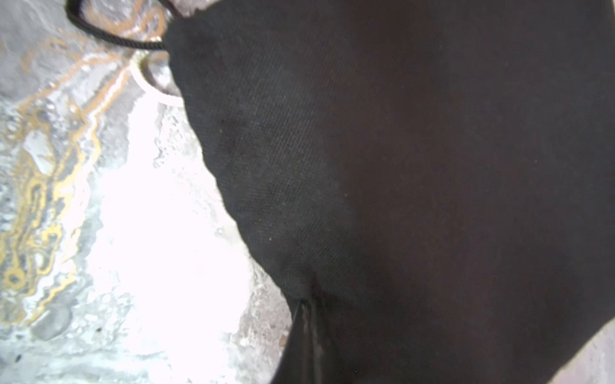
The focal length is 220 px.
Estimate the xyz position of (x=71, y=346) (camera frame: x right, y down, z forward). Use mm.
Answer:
(-99, 61, 90)

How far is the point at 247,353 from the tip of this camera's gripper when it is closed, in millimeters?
38

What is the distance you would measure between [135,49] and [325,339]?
5.18 inches

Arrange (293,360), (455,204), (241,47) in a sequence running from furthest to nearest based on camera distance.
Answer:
1. (455,204)
2. (241,47)
3. (293,360)

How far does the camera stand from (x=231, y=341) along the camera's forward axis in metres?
0.102

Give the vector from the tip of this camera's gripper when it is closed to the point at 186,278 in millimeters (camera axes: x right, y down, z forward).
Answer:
(-56, -12, 3)

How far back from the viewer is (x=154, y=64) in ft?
0.309

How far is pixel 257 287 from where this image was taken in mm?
104

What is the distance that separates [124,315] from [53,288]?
2.8 centimetres

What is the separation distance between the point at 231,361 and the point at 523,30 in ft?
0.737

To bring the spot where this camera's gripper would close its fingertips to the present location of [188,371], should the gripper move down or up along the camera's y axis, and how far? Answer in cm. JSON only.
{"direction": "down", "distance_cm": 2.8}

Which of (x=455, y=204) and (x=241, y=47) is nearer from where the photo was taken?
(x=241, y=47)

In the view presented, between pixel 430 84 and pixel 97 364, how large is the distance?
0.625 ft

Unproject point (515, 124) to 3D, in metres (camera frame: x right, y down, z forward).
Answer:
(0.114, -0.033, 0.118)

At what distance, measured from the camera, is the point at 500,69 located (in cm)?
11.6

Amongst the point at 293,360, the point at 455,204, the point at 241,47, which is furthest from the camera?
the point at 455,204

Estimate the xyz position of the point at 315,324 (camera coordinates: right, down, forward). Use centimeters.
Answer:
(0.3, 4.5, 7.6)

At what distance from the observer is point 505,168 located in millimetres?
116

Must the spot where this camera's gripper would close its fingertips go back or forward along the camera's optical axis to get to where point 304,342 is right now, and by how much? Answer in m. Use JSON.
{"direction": "back", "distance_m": 0.026}

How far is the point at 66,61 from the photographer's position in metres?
0.088

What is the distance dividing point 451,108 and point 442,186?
37 millimetres

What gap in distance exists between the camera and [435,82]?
10.6cm

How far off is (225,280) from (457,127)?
134mm

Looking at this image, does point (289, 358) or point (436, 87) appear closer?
point (289, 358)

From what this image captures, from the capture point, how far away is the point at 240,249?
102 mm

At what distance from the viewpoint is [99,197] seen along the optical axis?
91mm
